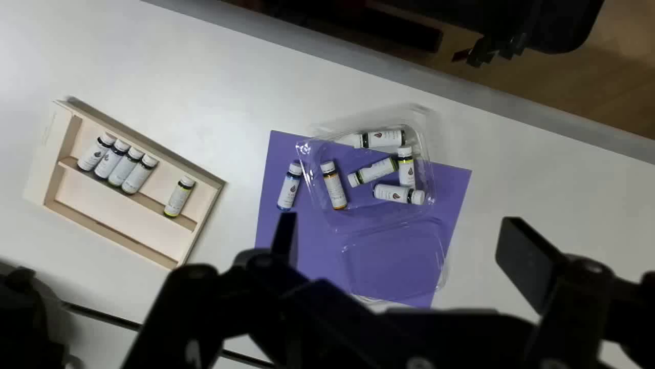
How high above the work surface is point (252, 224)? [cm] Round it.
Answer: 0 centimeters.
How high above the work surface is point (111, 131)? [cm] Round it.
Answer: 2 centimeters.
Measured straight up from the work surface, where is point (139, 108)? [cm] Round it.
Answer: 0 centimeters.
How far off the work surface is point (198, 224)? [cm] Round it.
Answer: 2 centimeters.
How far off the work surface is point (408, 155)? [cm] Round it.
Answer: 2 centimeters.
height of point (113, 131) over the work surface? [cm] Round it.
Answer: 2 centimeters.
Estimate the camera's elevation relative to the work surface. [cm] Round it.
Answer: 60 centimeters.
